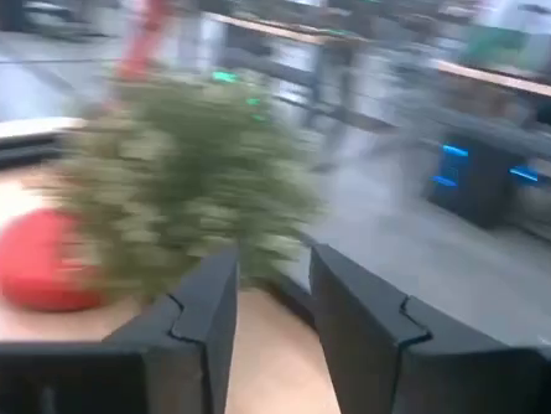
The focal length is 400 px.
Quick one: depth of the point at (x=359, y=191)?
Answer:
Close to 9 ft.
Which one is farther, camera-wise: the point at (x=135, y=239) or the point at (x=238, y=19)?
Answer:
The farther one is the point at (x=238, y=19).
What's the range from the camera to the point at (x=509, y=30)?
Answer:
Depth: 7 ft.
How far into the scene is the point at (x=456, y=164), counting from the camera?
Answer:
It's about 8 ft away.
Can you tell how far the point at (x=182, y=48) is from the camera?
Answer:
The camera is 13 ft from the point at (x=182, y=48).
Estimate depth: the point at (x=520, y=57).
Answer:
Around 7 ft.
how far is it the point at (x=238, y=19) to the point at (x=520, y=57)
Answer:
About 7 ft apart.
